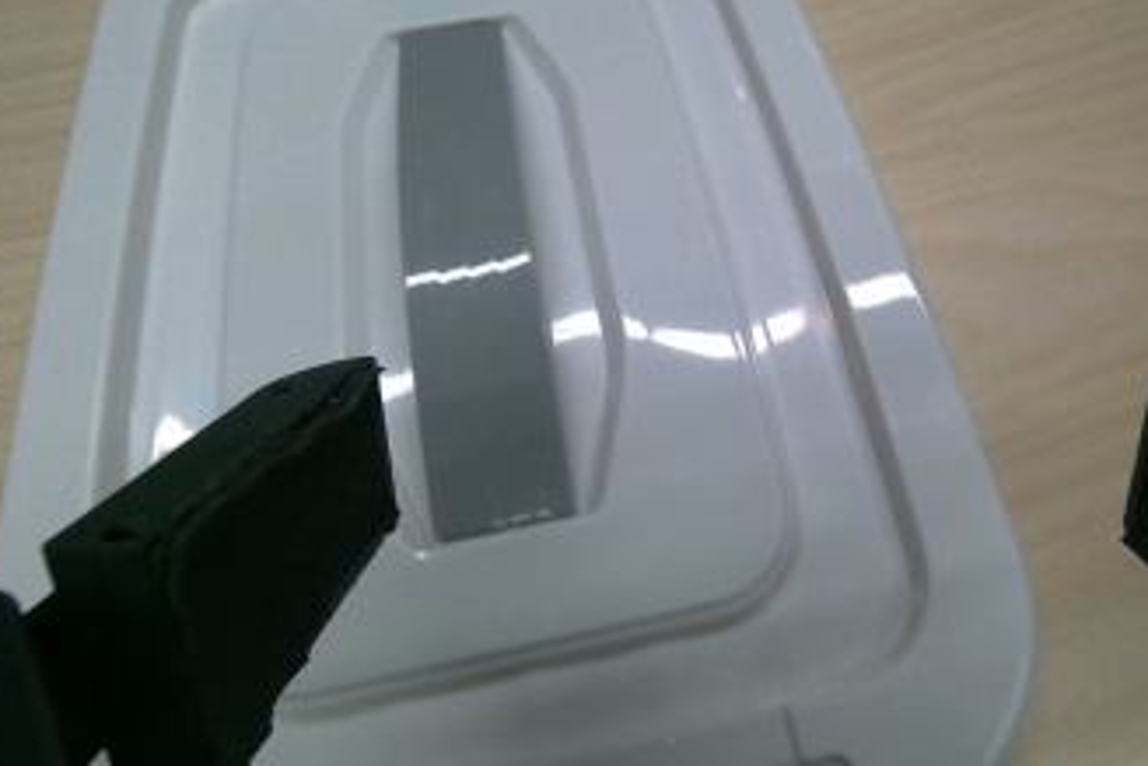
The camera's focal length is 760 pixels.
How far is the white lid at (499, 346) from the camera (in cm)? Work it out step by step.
Actual size ≈ 17.9 cm
Endpoints: (33, 346), (943, 346)
Size in the image = 943 - 33 = 910 px
Depth = focal length · actual size / size in the image = 760 · 17.9 / 910 = 14.9 cm
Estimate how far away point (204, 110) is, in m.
0.181
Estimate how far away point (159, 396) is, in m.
0.150
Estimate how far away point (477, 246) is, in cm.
15.8
